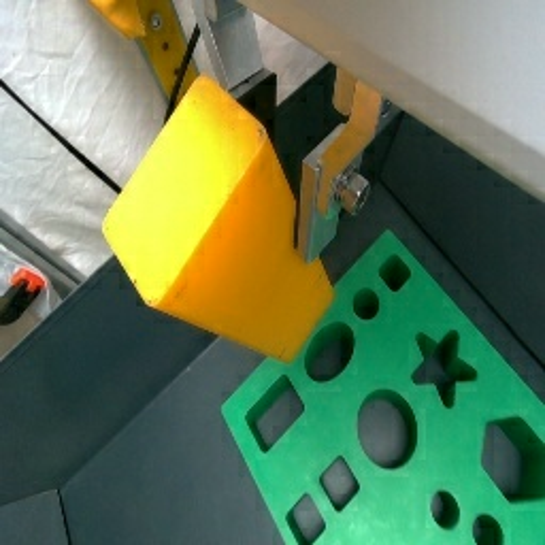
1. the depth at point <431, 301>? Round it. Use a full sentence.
From where the picture was taken, point <431, 301> is about 33 centimeters away.
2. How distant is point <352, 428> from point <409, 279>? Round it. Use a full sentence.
The segment joining point <409, 279> and point <352, 428> has a length of 13 centimeters.
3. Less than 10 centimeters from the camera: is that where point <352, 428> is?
nope
